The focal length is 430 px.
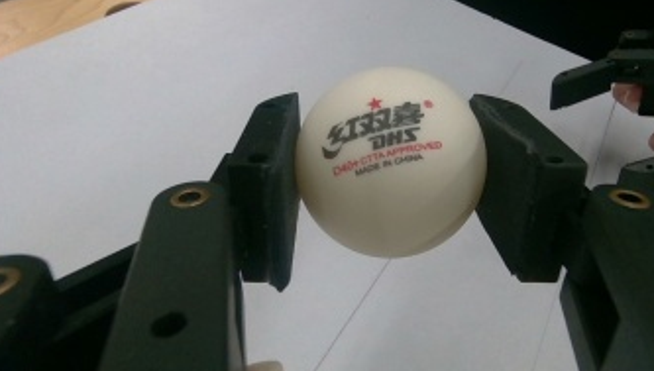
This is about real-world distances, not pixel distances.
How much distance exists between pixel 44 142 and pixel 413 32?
0.319 m

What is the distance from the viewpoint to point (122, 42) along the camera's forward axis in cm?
33.5

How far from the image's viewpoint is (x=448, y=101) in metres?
0.093

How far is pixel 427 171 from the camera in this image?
87 millimetres

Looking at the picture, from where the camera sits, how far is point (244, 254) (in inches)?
3.39

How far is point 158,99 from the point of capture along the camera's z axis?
301mm

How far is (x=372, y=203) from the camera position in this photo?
0.294 ft

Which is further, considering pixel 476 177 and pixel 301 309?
pixel 301 309

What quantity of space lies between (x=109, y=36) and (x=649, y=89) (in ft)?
1.276

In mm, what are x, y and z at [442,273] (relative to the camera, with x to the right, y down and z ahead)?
(67, 51, 244)

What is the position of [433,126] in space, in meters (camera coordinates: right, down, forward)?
(0.023, -0.013, 0.089)

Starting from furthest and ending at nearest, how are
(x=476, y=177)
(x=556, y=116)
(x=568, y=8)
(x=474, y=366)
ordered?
(x=568, y=8), (x=556, y=116), (x=474, y=366), (x=476, y=177)

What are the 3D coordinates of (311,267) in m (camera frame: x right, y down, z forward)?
(-0.008, 0.045, 0.235)

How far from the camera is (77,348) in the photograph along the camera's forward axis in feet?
0.218

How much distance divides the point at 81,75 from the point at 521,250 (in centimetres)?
31.9

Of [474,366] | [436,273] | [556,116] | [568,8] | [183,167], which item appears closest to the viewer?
[474,366]

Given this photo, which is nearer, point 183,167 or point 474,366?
point 474,366

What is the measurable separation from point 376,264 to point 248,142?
169 millimetres

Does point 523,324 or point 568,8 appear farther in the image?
point 568,8

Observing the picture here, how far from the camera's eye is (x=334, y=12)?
41.2 centimetres

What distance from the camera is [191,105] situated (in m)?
0.302

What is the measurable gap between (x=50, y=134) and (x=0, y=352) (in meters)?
0.256

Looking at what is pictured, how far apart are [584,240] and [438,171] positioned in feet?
0.097
